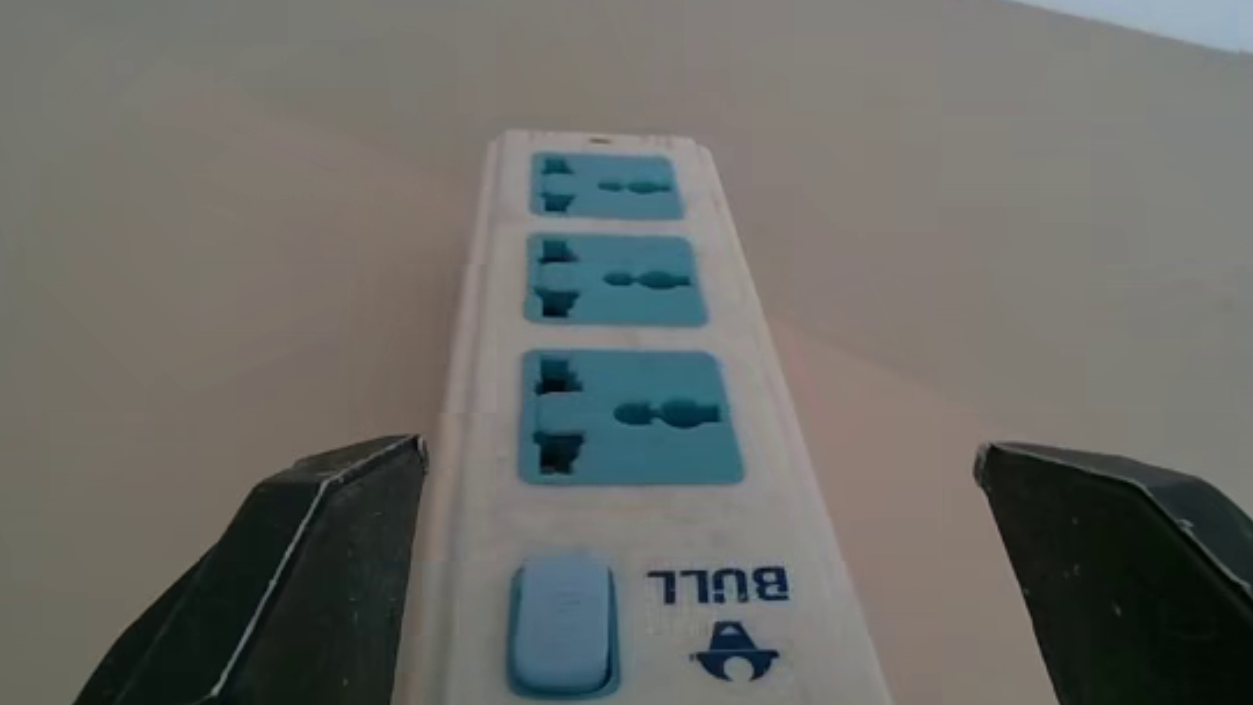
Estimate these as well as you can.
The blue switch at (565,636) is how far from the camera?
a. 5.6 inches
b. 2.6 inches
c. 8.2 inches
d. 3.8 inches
d. 3.8 inches
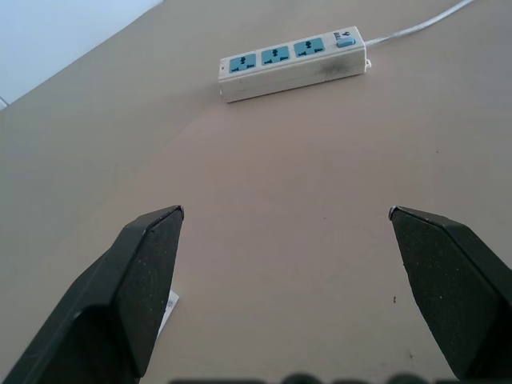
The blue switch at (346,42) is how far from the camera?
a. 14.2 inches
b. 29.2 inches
a. 14.2 inches
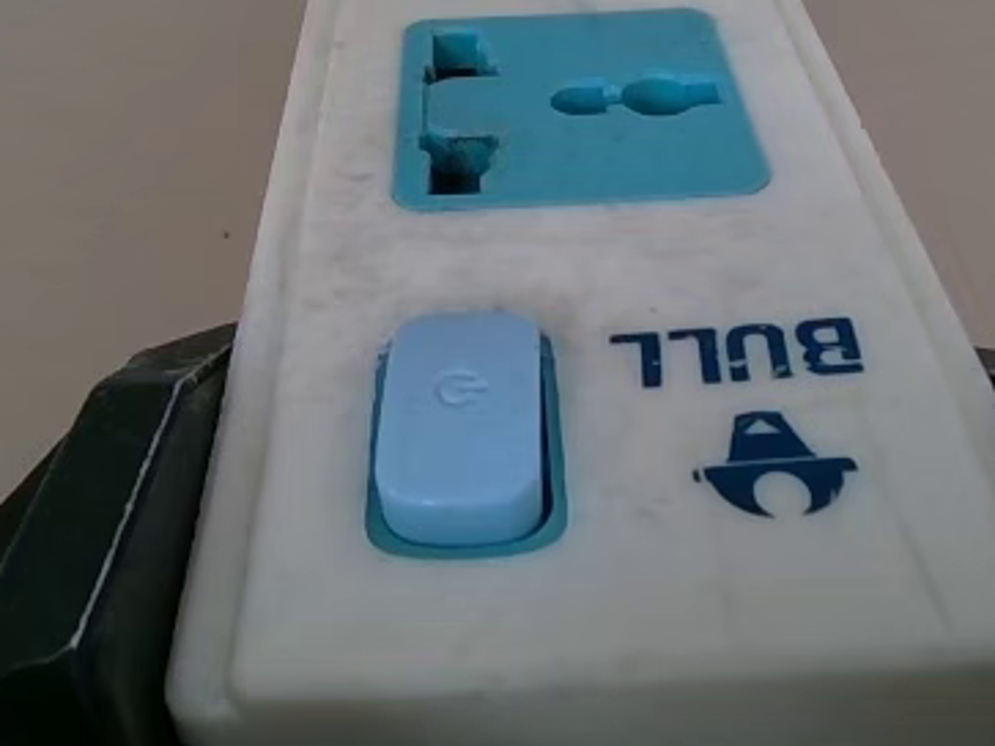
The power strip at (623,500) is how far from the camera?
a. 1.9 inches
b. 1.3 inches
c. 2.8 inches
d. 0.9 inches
c. 2.8 inches
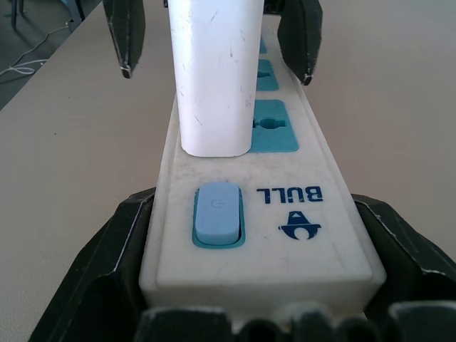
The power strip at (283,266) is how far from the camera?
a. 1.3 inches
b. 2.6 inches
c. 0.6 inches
b. 2.6 inches
